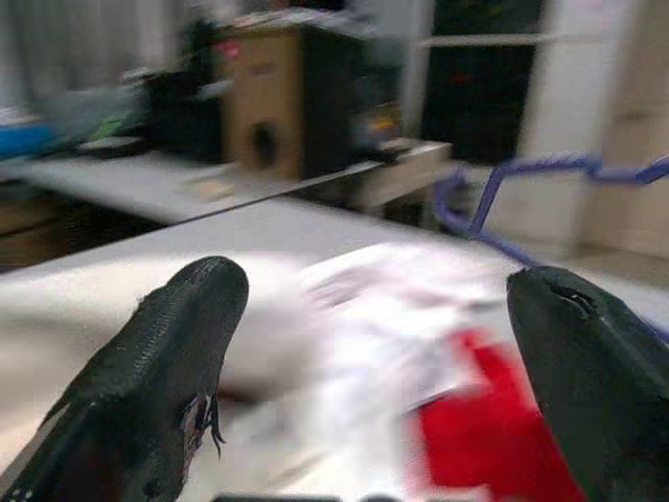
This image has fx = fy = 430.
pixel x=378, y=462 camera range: 22 cm
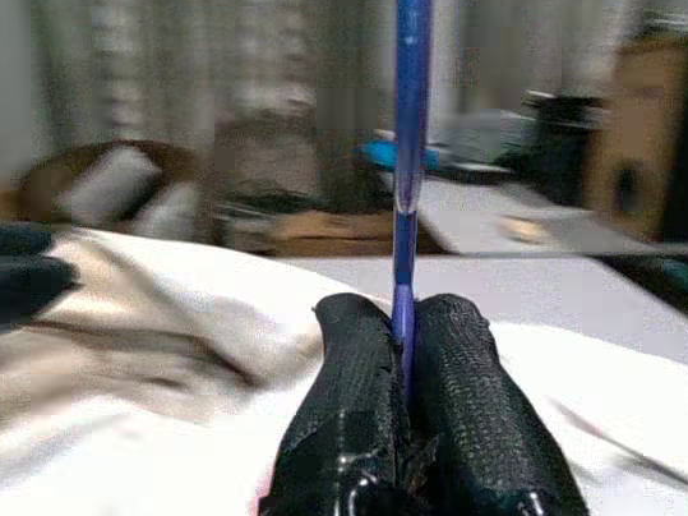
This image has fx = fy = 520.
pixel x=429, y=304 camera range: 9 cm
